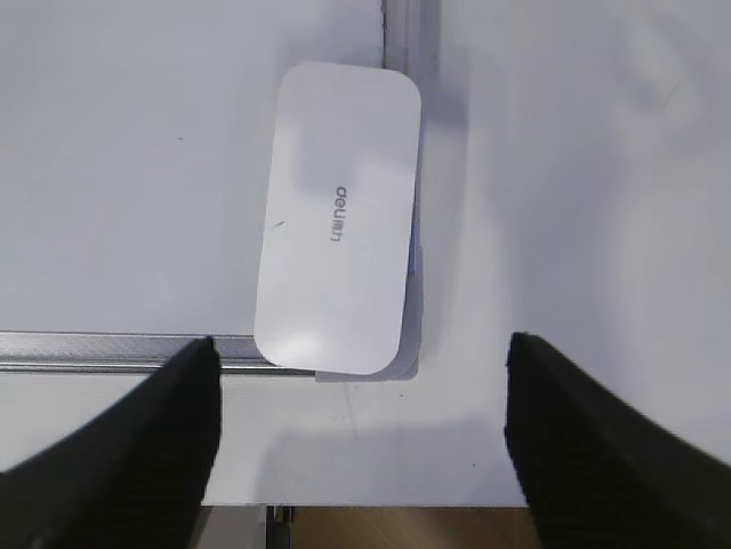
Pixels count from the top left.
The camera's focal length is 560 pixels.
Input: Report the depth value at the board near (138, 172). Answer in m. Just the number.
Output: 0.262
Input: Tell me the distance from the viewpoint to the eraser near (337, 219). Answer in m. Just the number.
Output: 0.233
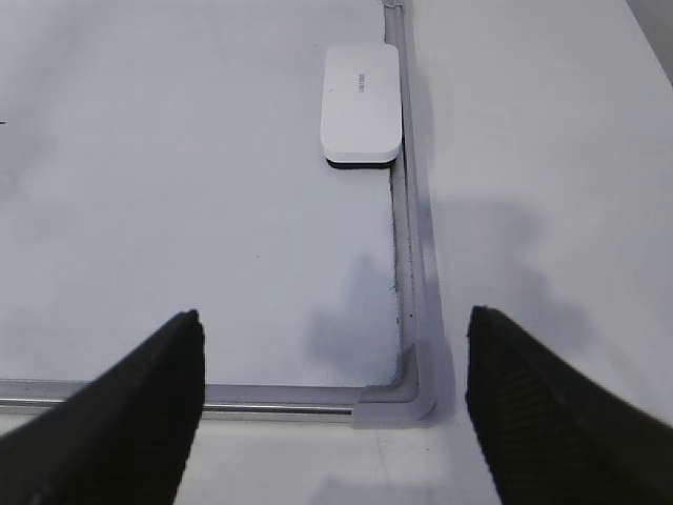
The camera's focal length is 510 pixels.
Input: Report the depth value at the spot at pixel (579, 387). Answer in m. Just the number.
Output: 0.085
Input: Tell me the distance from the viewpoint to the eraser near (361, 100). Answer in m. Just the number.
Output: 0.402
